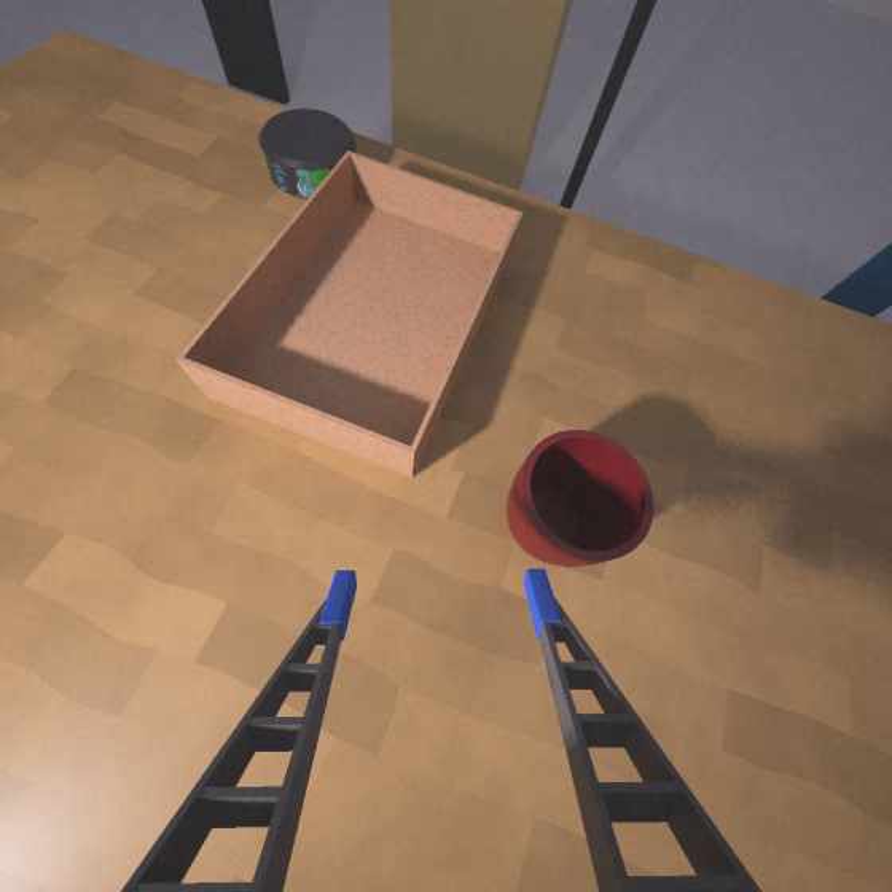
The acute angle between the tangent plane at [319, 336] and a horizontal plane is 0 deg.
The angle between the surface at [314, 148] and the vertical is 90 deg.
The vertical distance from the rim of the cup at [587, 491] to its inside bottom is 0.07 meters.
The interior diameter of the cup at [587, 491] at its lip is 0.06 meters.
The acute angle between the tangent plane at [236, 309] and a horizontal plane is 90 deg.
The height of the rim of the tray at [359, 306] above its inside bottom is 0.04 meters.
